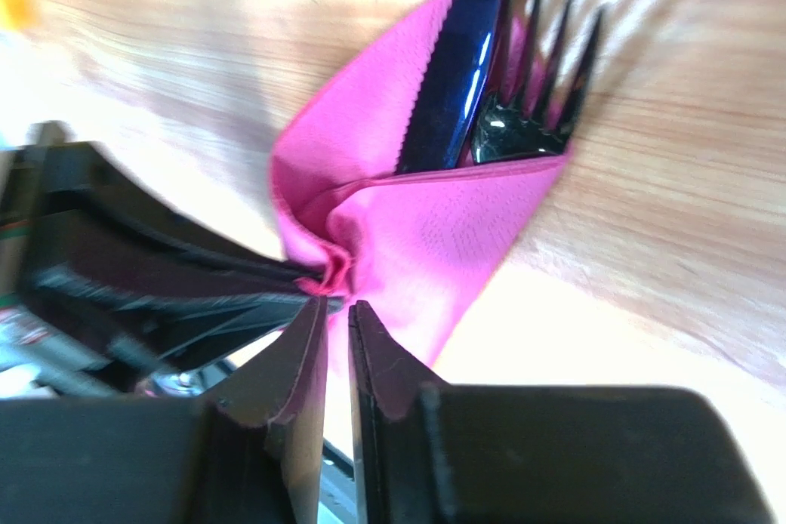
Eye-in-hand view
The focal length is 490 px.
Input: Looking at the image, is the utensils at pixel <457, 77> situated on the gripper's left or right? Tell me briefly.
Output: Right for the utensils at pixel <457, 77>.
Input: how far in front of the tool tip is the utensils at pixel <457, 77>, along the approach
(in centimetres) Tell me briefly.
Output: 3.0 cm forward.
